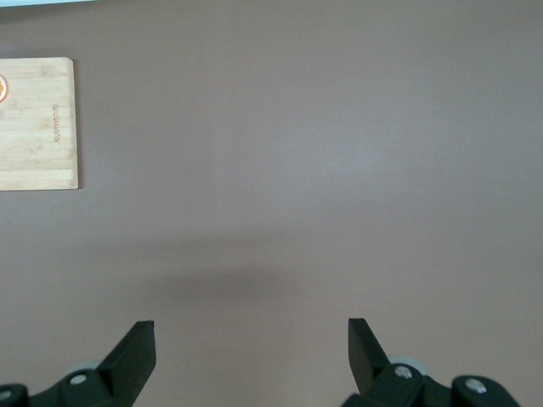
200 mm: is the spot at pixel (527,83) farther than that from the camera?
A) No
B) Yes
B) Yes
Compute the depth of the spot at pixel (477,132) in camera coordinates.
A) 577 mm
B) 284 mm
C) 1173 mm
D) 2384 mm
A) 577 mm
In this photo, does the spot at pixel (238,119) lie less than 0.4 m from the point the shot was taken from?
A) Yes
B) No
B) No
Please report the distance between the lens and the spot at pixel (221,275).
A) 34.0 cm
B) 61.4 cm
B) 61.4 cm
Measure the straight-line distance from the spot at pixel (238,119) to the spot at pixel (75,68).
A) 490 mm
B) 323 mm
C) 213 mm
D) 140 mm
B) 323 mm
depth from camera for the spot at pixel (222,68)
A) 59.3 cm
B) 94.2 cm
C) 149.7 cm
A) 59.3 cm
